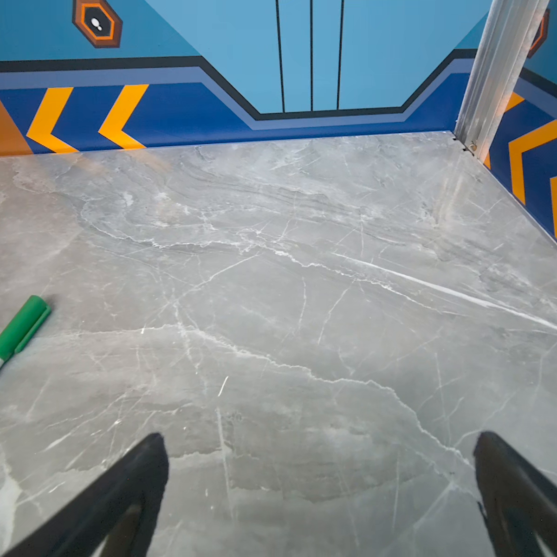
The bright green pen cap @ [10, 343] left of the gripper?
Yes.
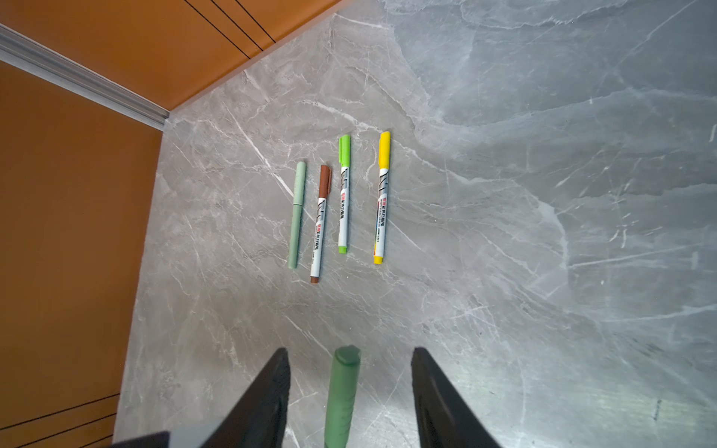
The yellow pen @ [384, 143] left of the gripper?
No.
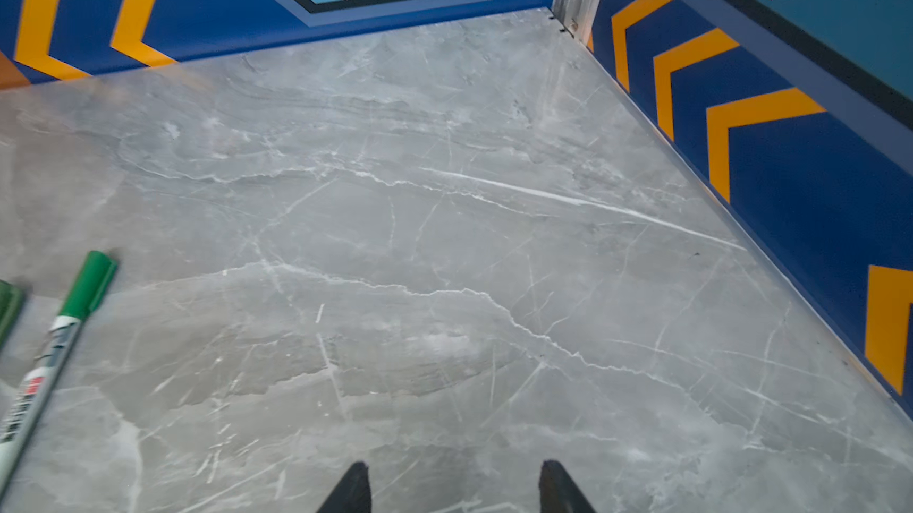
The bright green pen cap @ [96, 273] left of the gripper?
Yes.
